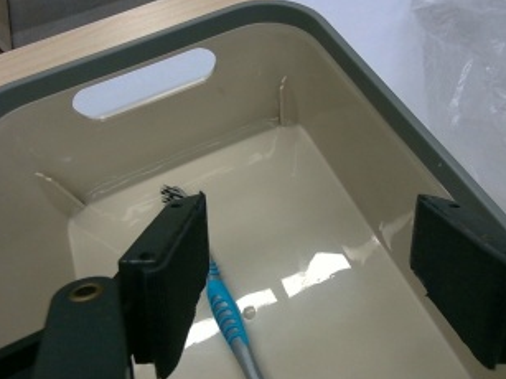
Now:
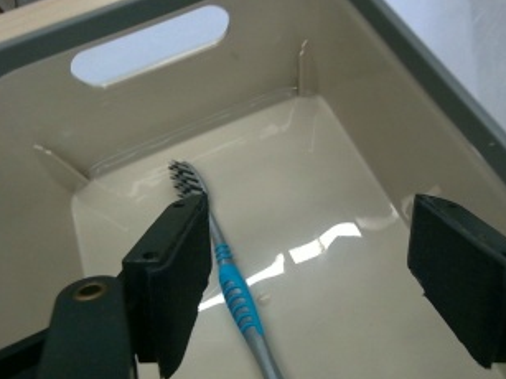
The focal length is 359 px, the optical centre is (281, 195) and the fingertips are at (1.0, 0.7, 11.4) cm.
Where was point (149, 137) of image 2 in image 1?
[142, 165]
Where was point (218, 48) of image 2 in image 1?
[206, 84]
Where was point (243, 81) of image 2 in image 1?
[229, 113]
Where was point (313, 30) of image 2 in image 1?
[291, 68]
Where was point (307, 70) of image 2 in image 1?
[287, 102]
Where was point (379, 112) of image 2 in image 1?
[352, 141]
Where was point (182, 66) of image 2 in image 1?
[173, 101]
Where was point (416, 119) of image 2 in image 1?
[381, 148]
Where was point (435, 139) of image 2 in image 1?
[399, 166]
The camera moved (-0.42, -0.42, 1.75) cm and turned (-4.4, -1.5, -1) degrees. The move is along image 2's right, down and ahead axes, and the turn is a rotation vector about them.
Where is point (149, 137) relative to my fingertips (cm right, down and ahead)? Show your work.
Same point in image 1: (142, 165)
Lens distortion: small
Without the rotation = (142, 165) rotated by (4.4, 1.5, 1) degrees = (152, 135)
Disparity in x = 152 − 149 = 3 px, too small to triangulate
Depth ≈ 22.6 cm
Right of the camera = (x − centre x) × depth ÷ focal length = (149 − 281) × 22.6 ÷ 359 = -8.3 cm
Down from the camera = (y − centre y) × depth ÷ focal length = (137 − 195) × 22.6 ÷ 359 = -3.7 cm
From the fingertips = (right, down, depth) − fingertips = (-8.3, -3.7, 22.6) − (1.0, 0.7, 11.4) = (-9.3, -4.4, 11.2) cm
If I closed now, would that point be between the fingertips? no
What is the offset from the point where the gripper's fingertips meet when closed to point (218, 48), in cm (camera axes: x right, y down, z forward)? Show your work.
Same point in image 1: (206, 84)
Lens distortion: small
Without the rotation = (206, 84) rotated by (4.4, 1.5, 1) degrees = (216, 52)
Disparity in y = 52 − 48 = 4 px, too small to triangulate
Depth ≈ 19.9 cm
Right of the camera = (x − centre x) × depth ÷ focal length = (218 − 281) × 19.9 ÷ 359 = -3.5 cm
Down from the camera = (y − centre y) × depth ÷ focal length = (48 − 195) × 19.9 ÷ 359 = -8.1 cm
From the fingertips = (right, down, depth) − fingertips = (-3.5, -8.1, 19.9) − (1.0, 0.7, 11.4) = (-4.5, -8.8, 8.5) cm
If I closed now, would that point be between the fingertips? no
